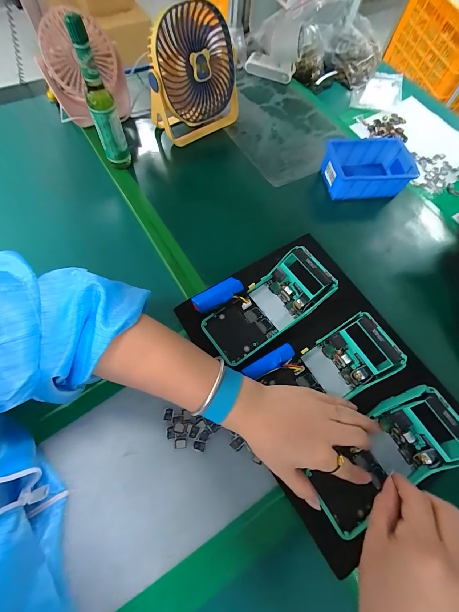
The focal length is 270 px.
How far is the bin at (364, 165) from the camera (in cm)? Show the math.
Endpoints: (320, 171), (418, 168)
Physical size ≈ 17.9 cm
Size in pixels = √((418 - 320)² + (171 - 168)²) = 98 px
Distance = focal length × physical size / size in pixels = 270 × 17.9 / 98 = 49.3 cm
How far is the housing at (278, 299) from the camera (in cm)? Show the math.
Endpoints: (216, 348), (322, 263)
Physical size ≈ 17.3 cm
Size in pixels = √((322 - 216)² + (348 - 263)²) = 136 px
Distance = focal length × physical size / size in pixels = 270 × 17.3 / 136 = 34.3 cm
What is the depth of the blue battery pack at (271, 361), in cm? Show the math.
Endpoints: (244, 375), (292, 347)
Physical size ≈ 6.7 cm
Size in pixels = √((292 - 244)² + (375 - 347)²) = 56 px
Distance = focal length × physical size / size in pixels = 270 × 6.7 / 56 = 32.3 cm
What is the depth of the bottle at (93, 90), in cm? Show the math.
Endpoints: (69, 11), (122, 169)
Physical size ≈ 24.5 cm
Size in pixels = √((122 - 69)² + (169 - 11)²) = 167 px
Distance = focal length × physical size / size in pixels = 270 × 24.5 / 167 = 39.6 cm
